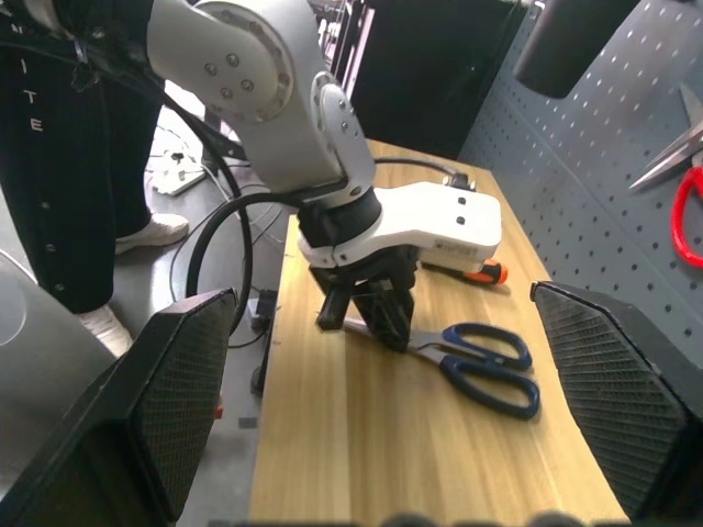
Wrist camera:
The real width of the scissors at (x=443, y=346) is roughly 9.3 cm.
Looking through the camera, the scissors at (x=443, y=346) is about 33.3 cm away.
